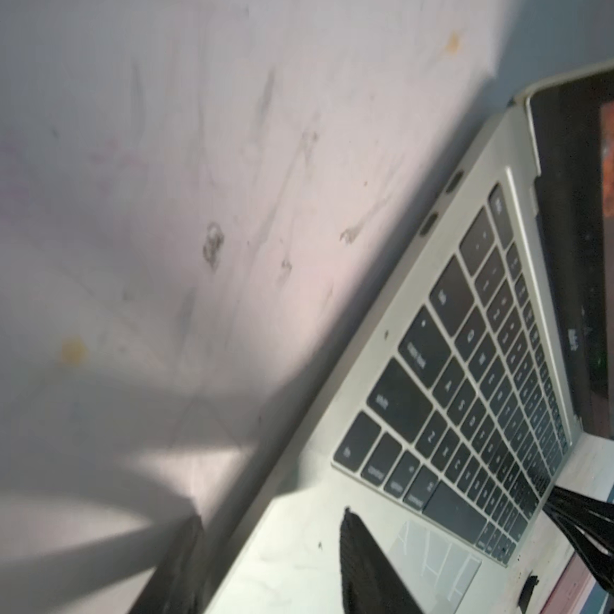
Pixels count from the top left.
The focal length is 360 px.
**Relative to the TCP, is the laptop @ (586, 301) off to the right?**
Yes.

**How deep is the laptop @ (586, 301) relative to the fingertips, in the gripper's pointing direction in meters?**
Still 0.084 meters.

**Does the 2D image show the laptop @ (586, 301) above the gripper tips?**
Yes.

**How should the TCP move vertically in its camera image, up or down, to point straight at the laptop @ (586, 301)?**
Move up in the image.

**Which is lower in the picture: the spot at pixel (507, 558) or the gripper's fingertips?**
In the picture, the spot at pixel (507, 558) appears lower than the gripper's fingertips.

